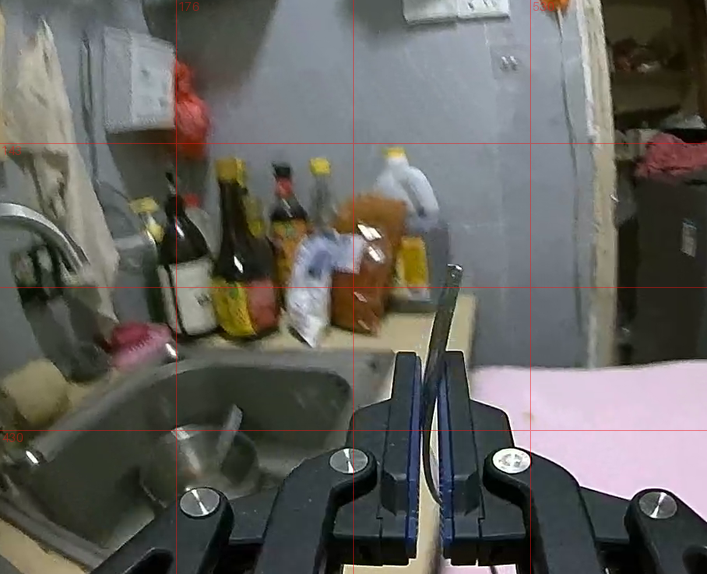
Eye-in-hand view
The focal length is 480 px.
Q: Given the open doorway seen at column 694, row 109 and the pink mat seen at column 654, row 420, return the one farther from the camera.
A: open doorway
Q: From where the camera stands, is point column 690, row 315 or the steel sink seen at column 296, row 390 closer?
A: steel sink seen at column 296, row 390
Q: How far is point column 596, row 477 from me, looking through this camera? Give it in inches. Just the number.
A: 12.5
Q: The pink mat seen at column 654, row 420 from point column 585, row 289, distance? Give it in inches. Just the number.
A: 16.4
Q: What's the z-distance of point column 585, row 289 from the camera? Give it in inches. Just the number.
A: 29.1
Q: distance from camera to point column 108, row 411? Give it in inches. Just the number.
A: 21.1
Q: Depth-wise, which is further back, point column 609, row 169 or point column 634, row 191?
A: point column 634, row 191
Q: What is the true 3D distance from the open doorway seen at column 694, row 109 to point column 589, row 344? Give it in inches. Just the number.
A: 60.5
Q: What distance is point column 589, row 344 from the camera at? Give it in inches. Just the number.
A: 30.1
